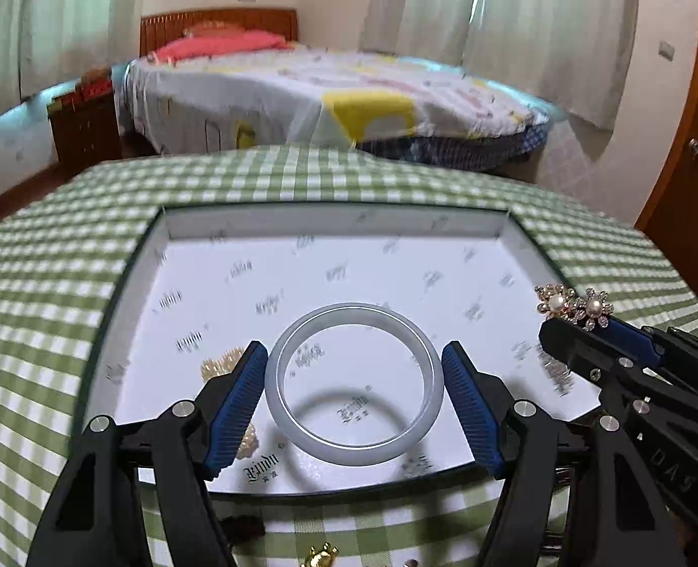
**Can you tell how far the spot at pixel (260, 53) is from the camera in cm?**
136.1

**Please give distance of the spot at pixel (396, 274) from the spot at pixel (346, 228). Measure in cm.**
6.1

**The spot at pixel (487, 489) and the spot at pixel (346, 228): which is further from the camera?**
spot at pixel (346, 228)

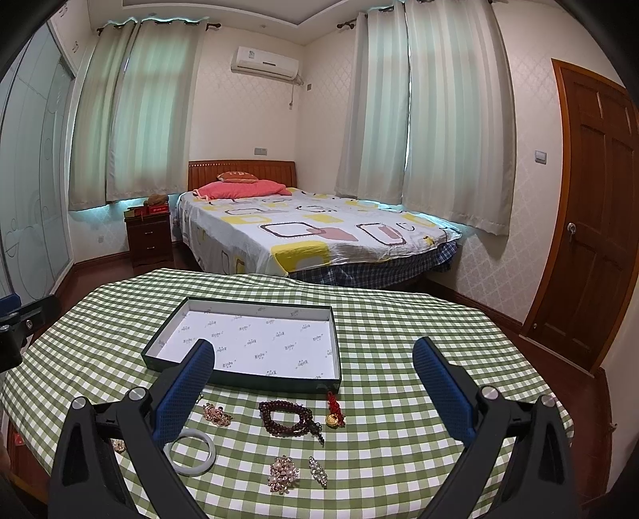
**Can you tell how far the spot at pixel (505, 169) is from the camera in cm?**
107.8

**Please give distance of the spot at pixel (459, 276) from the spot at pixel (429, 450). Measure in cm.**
168.4

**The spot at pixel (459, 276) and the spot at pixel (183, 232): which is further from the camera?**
spot at pixel (183, 232)

